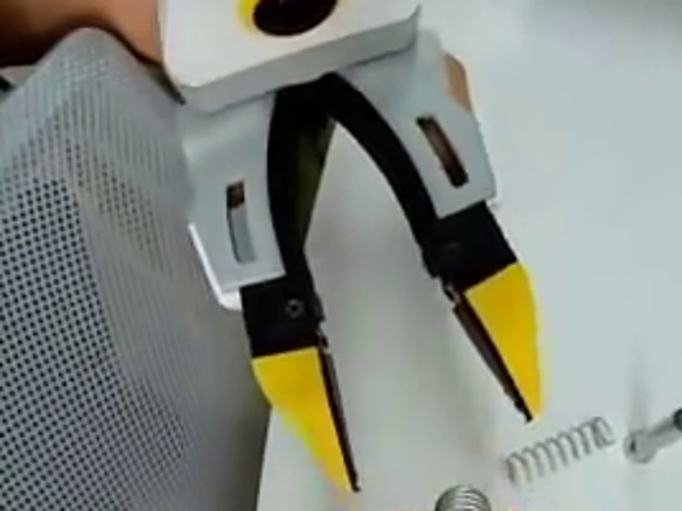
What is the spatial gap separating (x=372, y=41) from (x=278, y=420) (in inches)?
7.46

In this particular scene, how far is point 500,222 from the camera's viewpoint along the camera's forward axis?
0.300 meters

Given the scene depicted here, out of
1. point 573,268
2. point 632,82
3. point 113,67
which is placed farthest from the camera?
point 632,82

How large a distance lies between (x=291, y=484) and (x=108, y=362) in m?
0.105

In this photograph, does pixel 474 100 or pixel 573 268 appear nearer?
pixel 573 268

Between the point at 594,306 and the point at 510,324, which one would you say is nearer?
the point at 510,324

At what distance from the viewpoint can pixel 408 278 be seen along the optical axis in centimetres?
29.3

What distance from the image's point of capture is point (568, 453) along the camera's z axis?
0.226 metres

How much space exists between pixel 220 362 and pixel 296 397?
142 mm

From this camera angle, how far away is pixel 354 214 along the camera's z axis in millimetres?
322

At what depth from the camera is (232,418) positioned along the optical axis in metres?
0.289

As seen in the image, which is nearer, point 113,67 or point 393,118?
point 393,118

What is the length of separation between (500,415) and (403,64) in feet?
0.554

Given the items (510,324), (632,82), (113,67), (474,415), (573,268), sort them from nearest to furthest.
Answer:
(510,324)
(113,67)
(474,415)
(573,268)
(632,82)

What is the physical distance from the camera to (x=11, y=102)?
18.2 centimetres

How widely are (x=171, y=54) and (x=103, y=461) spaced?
0.180 meters

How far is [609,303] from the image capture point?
0.260 metres

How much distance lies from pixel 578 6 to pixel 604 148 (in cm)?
17.3

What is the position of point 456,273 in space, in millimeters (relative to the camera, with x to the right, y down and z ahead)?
(35, 5, 160)

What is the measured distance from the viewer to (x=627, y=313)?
10.04 inches

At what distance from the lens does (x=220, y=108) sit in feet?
0.543

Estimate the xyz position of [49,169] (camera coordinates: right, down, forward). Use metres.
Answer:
(-0.123, -0.037, 0.201)

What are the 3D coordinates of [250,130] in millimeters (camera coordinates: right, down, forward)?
(-30, -40, 168)
